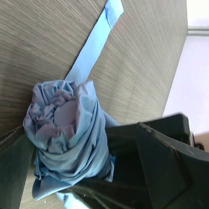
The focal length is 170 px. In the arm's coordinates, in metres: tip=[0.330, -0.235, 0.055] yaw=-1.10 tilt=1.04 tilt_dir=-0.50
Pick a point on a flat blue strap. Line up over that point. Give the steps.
Flat blue strap: pixel (94, 48)
Spot straight below the gripper: (51, 114)
Gap right in the image ~ 0.070 m
Gap up in the image ~ 0.061 m
Image right, in the arm's axes = (cos(yaw), sin(yaw)) = (cos(-1.10), sin(-1.10)) = (0.454, -0.891)
Image up, in the arm's axes = (-sin(yaw), cos(yaw)) = (0.891, 0.454)
Move = gap right * image right + gap up * image up = 0.070 * (0.454, -0.891) + 0.061 * (0.891, 0.454) = (0.086, -0.035) m
Goal = tip + move = (0.330, -0.235) + (0.086, -0.035) = (0.416, -0.270) m
Length of the move = sqrt(0.086**2 + (-0.035)**2) = 0.093 m
Lined up already (within 0.02 m)? 0.093 >= 0.02, so no
